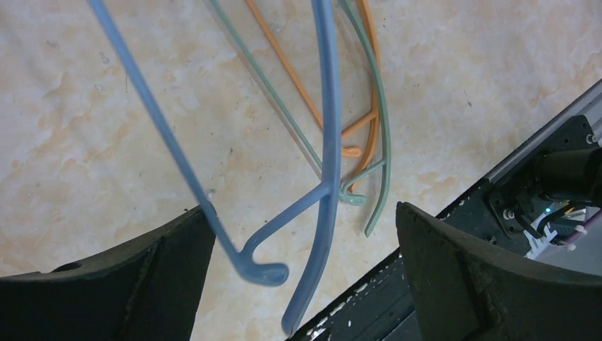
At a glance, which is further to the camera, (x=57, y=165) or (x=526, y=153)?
(x=526, y=153)

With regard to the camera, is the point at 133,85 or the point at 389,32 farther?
the point at 389,32

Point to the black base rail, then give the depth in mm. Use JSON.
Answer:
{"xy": [465, 222], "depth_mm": 367}

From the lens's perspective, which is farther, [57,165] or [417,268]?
[57,165]

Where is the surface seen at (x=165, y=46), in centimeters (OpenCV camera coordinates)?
(-12.6, -11.1, 27.3)

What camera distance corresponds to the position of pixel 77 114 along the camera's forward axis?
0.254m

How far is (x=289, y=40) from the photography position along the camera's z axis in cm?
30.6

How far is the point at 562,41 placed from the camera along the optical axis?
0.416 meters

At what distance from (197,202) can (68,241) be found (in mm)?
107

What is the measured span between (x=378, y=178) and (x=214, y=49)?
0.211 m

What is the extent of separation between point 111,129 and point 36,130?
0.054 m

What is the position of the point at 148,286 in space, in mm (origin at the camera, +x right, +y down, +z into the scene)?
(-44, 32, 85)

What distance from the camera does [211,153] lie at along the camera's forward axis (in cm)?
28.5

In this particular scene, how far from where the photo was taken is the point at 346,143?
322 mm

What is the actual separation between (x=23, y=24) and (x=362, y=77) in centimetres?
30.0

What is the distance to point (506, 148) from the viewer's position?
38.9 cm

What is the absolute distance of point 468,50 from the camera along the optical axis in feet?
1.213

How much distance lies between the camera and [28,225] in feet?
0.804
